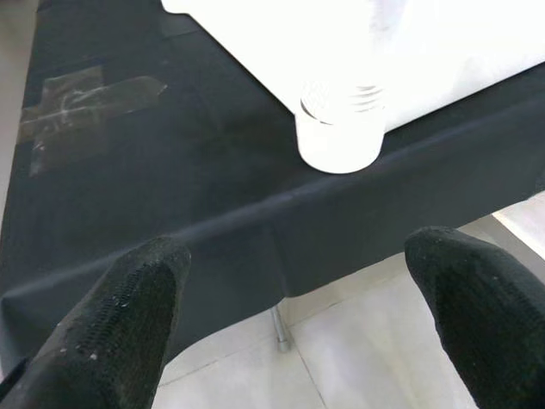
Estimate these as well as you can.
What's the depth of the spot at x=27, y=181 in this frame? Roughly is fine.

29 cm

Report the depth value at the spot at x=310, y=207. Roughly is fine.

25 cm

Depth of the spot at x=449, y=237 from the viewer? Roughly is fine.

9 cm

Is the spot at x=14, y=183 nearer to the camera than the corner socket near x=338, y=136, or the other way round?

The corner socket near x=338, y=136

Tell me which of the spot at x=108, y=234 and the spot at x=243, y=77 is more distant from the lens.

The spot at x=243, y=77

